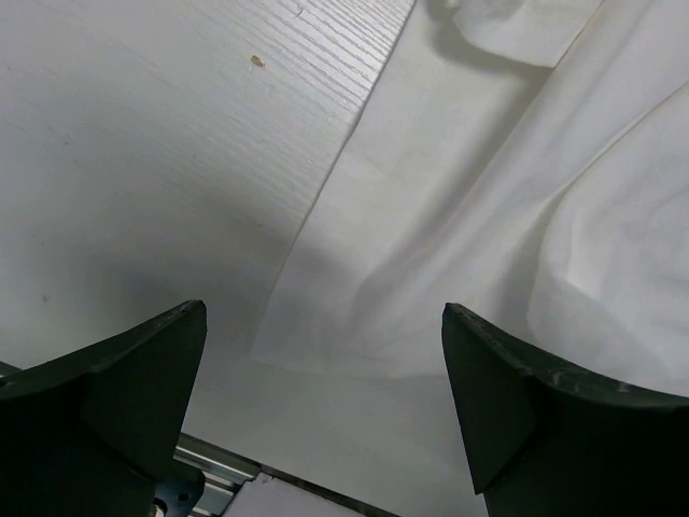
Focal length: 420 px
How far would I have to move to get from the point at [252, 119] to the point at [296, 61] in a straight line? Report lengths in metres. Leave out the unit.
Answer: 0.034
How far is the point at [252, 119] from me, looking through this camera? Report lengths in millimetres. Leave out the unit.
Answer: 204
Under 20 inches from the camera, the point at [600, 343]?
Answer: yep
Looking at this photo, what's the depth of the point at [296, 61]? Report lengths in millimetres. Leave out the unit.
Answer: 198
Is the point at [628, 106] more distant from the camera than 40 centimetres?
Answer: nope
